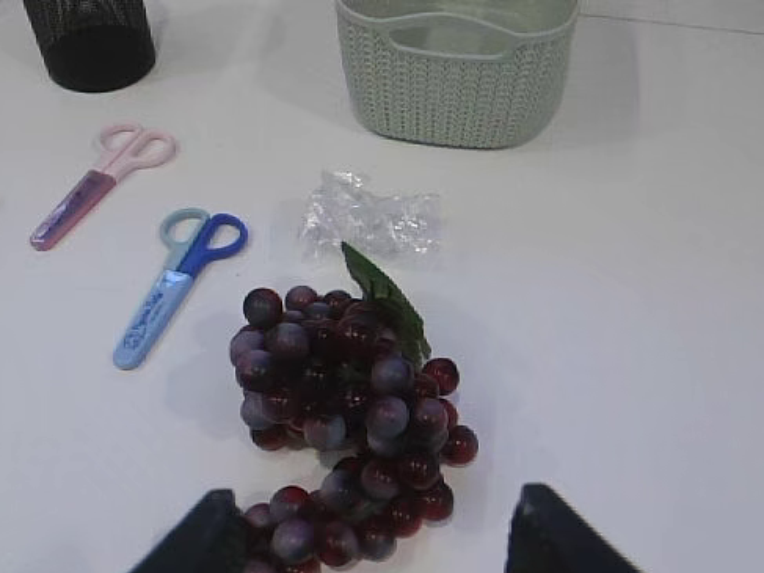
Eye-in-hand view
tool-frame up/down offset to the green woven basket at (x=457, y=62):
up 3.7 centimetres
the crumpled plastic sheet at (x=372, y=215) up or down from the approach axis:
down
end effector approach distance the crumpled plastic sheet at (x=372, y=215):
38.0 centimetres
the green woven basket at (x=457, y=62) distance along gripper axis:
38.9 centimetres
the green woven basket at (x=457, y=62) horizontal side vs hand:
right
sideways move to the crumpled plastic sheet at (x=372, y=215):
right 0.7 centimetres
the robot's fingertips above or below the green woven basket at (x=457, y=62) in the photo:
below
